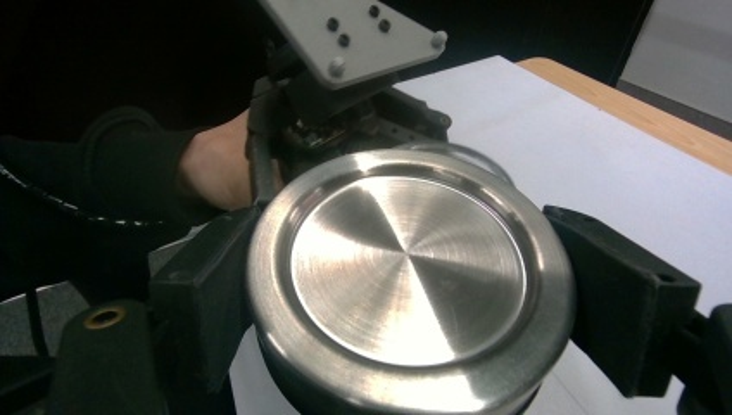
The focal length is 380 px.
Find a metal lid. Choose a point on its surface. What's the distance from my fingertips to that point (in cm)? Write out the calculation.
Where the fingertips would meet: pixel (395, 229), depth ~ 11.2 cm
Metal lid: pixel (410, 274), depth ~ 7.5 cm
Forward = object depth - fingertip depth = 7.5 - 11.2 = -3.7 cm
Right of the fingertips ~ 0.0 cm
Down from the fingertips ~ 0.7 cm
Straight-line distance = sqrt(forward**2 + right**2 + down**2) = sqrt((-3.7)**2 + 0.0**2 + 0.7**2) = 3.8 cm
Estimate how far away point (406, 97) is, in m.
0.202
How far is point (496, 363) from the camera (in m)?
0.064
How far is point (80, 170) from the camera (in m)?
0.250
